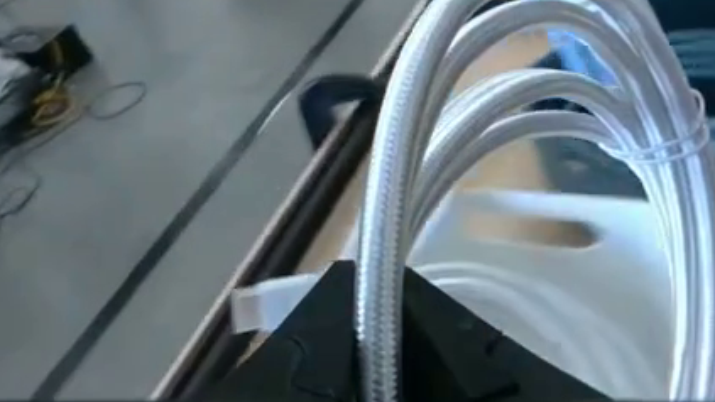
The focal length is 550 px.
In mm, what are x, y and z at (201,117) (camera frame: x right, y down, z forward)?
(-651, -348, 2238)

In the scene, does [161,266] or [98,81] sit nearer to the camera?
[161,266]

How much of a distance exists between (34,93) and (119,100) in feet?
1.679

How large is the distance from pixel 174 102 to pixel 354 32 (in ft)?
2.784

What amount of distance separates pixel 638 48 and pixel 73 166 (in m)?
2.454

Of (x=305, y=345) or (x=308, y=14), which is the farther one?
(x=308, y=14)

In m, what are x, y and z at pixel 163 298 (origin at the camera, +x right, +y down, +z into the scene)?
(-0.576, 0.287, 1.585)

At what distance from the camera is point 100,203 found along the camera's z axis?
2000mm

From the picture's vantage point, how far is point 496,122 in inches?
5.14

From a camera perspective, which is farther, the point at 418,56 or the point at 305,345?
the point at 418,56

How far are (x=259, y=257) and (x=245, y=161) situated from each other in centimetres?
164.5

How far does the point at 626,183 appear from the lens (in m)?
0.291

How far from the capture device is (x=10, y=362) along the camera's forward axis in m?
1.554

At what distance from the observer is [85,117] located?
2515 millimetres

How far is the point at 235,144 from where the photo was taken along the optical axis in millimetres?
2037

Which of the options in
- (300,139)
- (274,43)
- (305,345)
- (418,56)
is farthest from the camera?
(274,43)

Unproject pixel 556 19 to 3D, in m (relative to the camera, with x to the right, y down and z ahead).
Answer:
(0.045, -0.042, 0.127)

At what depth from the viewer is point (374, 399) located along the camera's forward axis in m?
0.078

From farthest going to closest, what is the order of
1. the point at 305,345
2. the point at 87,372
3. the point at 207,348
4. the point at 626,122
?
the point at 87,372, the point at 207,348, the point at 626,122, the point at 305,345

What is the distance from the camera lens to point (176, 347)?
1447 millimetres

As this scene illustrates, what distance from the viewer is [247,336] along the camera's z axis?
31.7 centimetres

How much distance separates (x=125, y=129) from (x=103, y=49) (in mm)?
966

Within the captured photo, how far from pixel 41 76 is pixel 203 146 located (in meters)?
1.249
